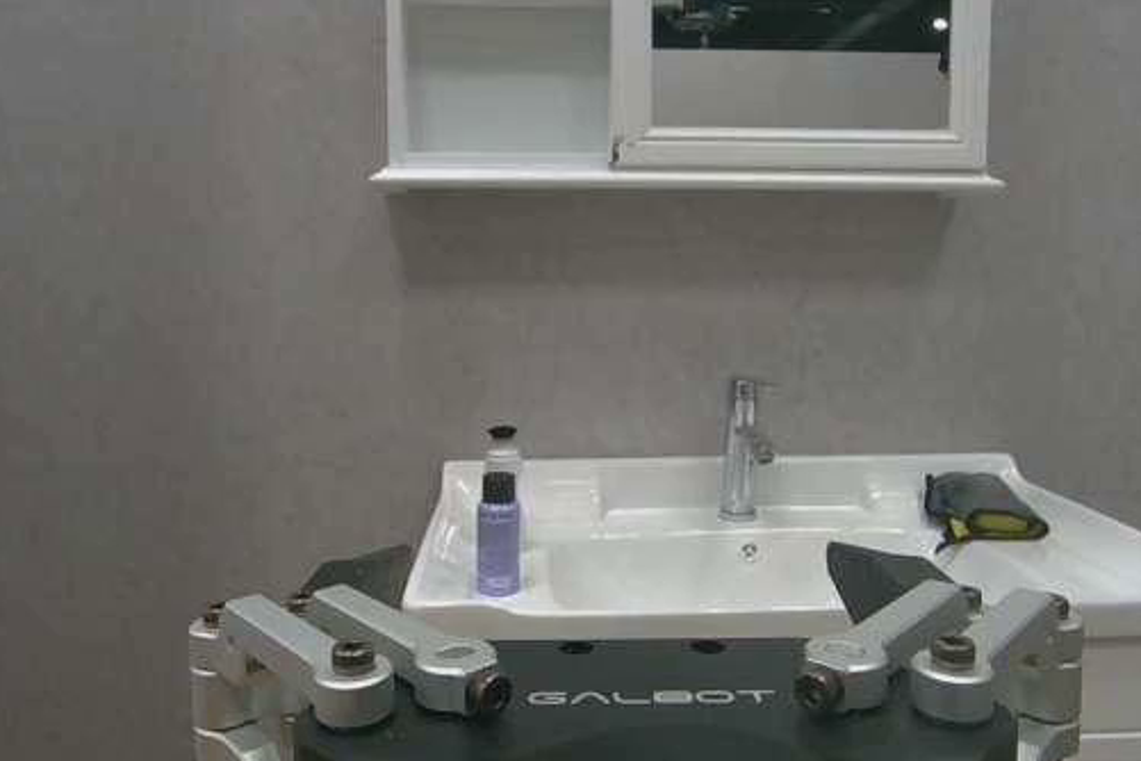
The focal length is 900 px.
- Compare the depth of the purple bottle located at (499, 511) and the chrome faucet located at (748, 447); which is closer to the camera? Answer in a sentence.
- Comparing how far the purple bottle located at (499, 511) and the chrome faucet located at (748, 447) are from the camera, the nearer is the purple bottle.
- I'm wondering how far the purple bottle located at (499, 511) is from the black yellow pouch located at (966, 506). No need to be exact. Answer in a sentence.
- The distance of the black yellow pouch located at (966, 506) from the purple bottle located at (499, 511) is about 61 centimeters.
